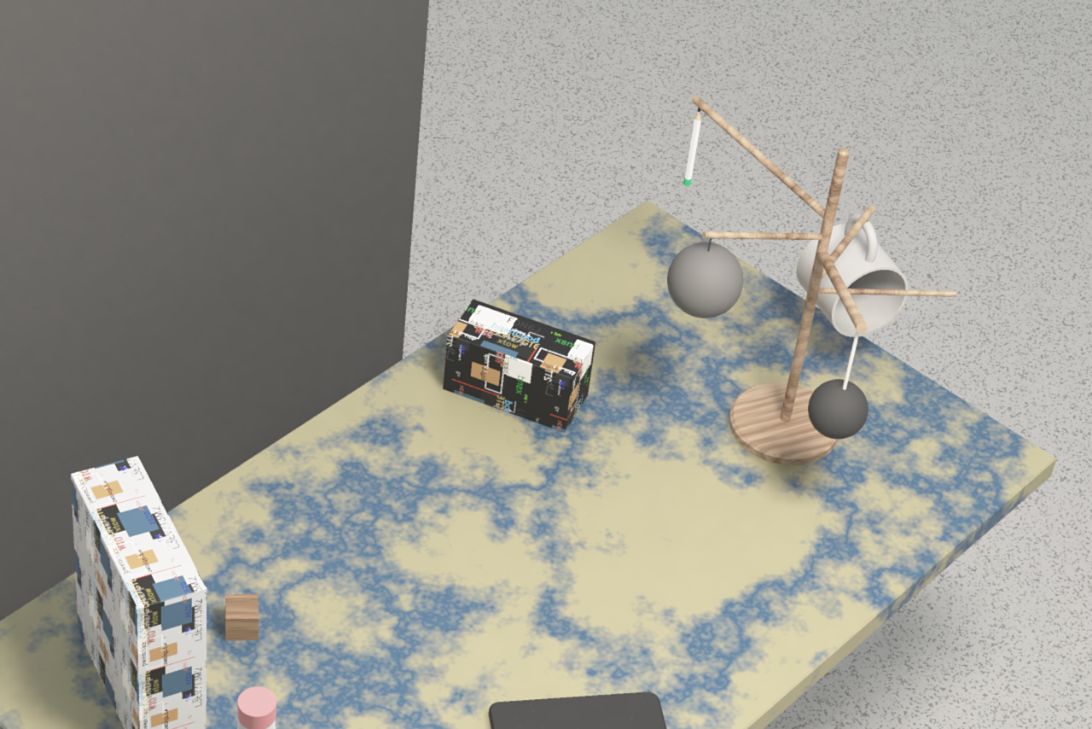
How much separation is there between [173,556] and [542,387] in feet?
1.767

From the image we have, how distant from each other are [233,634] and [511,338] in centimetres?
43.8

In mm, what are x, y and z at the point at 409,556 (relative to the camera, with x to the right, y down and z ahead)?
(-131, 184, 2430)

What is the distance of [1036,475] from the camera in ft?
8.518

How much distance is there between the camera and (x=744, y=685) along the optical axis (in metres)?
2.351

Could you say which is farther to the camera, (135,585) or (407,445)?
(407,445)

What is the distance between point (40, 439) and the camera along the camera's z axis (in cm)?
285.0

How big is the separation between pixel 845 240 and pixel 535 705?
57.4cm

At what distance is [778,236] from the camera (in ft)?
7.886

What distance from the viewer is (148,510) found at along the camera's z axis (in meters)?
2.163

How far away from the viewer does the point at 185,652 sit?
7.045 feet

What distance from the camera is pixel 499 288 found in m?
3.658

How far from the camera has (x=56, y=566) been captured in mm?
3006

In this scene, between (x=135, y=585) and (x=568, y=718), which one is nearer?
(x=135, y=585)

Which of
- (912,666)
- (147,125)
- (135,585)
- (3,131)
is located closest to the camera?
(135,585)

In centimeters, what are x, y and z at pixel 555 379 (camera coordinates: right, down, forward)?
(1.0, 1.5, 253.2)

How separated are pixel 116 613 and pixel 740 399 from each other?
29.49 inches
